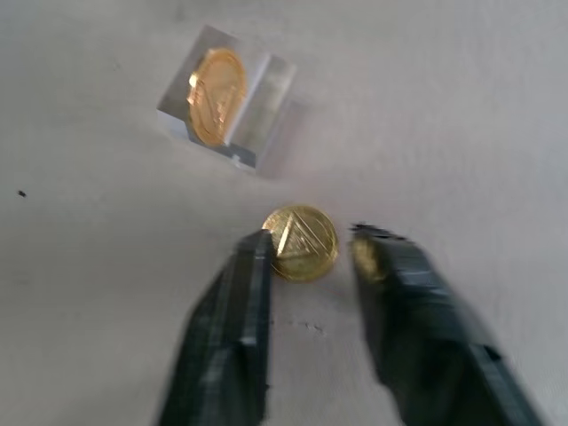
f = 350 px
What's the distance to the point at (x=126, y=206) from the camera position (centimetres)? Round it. ~11 centimetres
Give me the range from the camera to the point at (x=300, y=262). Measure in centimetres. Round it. ~10 centimetres
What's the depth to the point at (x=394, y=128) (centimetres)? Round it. ~12 centimetres
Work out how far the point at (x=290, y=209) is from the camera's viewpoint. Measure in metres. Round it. ~0.10 metres
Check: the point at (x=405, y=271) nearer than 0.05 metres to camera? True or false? False
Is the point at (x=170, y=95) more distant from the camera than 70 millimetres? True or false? True
